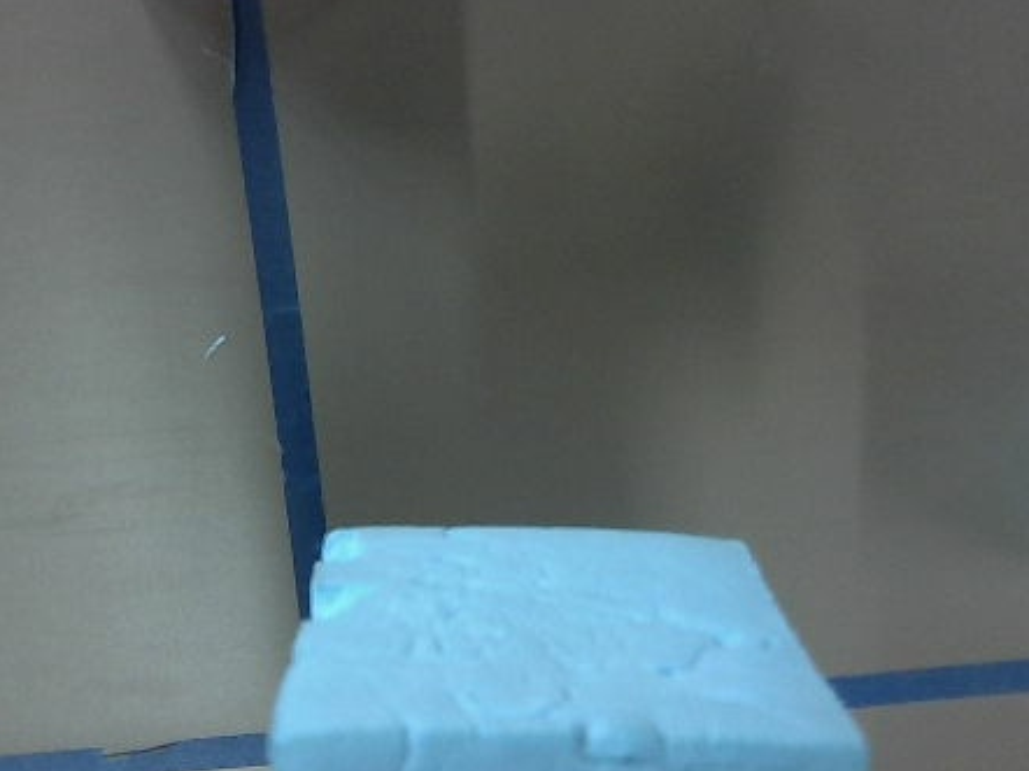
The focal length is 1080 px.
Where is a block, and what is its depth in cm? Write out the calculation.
Position in the image: (564, 734)
Endpoints: (271, 736), (860, 736)
Apparent size = 860 - 271 = 589 px
Real size ~ 5.9 cm
Depth = focal length * real size / apparent size = 1080 * 5.9 / 589 = 10.8 cm
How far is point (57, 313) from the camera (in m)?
0.28
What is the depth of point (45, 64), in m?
0.26
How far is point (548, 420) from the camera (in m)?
0.28
